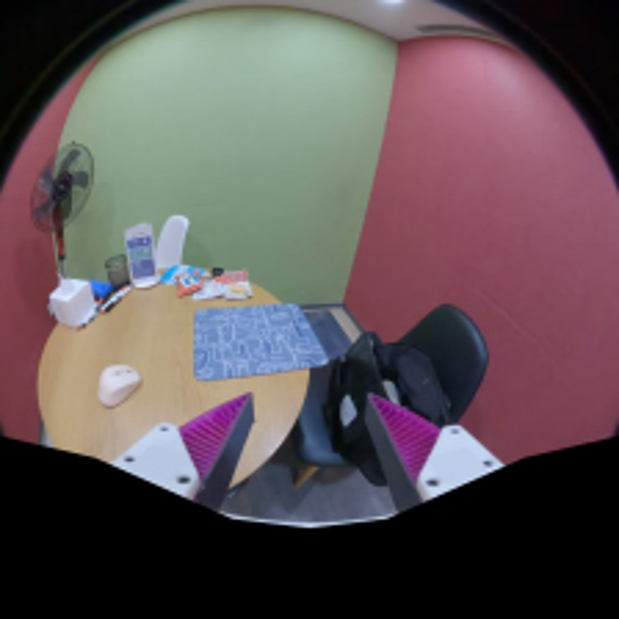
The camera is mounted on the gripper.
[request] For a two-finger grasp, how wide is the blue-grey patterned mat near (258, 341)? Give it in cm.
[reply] approximately 29.4 cm
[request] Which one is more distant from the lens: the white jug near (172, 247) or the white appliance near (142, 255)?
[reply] the white jug
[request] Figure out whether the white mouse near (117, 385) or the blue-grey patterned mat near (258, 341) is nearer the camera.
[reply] the white mouse
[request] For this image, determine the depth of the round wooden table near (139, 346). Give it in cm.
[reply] approximately 46.4 cm
